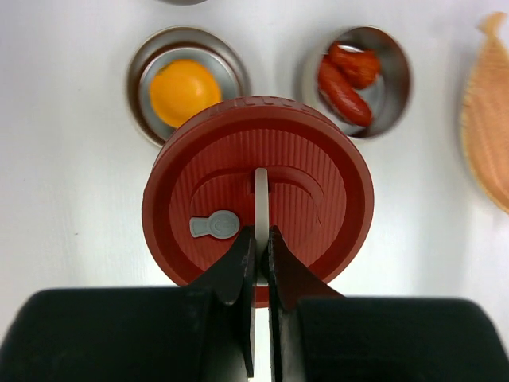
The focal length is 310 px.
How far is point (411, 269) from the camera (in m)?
0.417
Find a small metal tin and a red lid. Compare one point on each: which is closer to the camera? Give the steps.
Small metal tin: pixel (387, 95), depth ~ 34.6 cm
Red lid: pixel (320, 186), depth ~ 15.4 cm
Comparison: 15.4 < 34.6
Closer to the camera: red lid
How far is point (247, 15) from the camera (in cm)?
31.8
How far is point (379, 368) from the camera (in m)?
0.029
